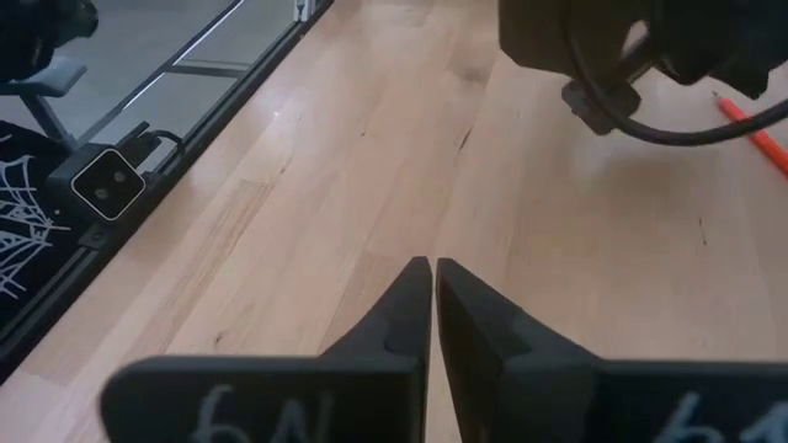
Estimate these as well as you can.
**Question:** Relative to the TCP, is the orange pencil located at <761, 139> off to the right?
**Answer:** Yes.

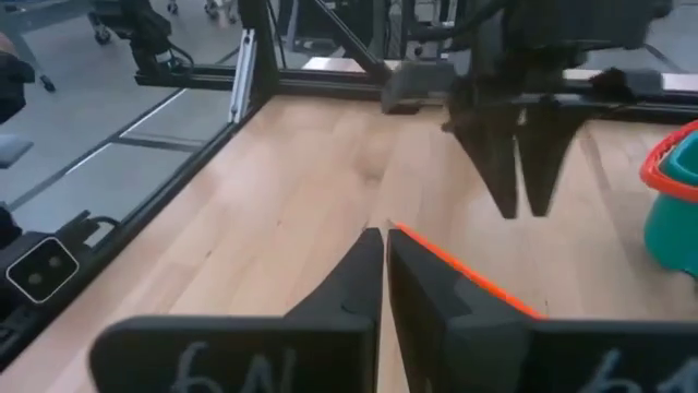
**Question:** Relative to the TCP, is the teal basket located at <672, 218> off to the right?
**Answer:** Yes.

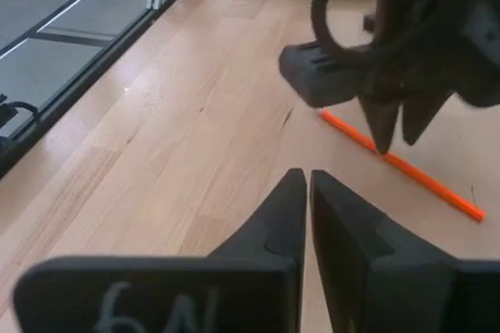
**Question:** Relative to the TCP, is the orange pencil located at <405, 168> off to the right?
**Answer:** Yes.

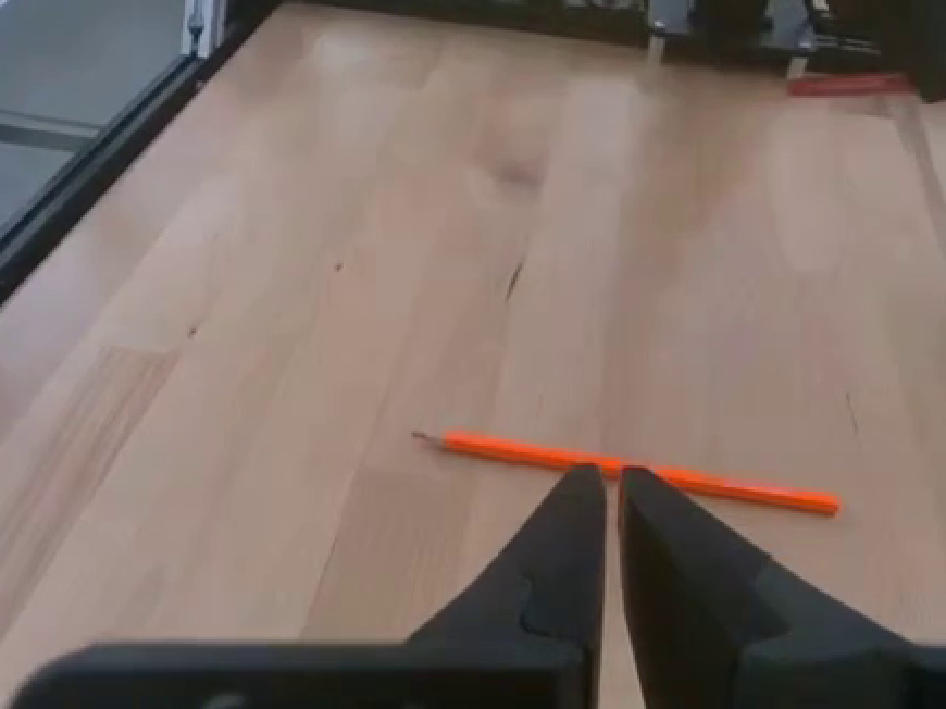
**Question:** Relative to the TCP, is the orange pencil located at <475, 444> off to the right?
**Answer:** No.

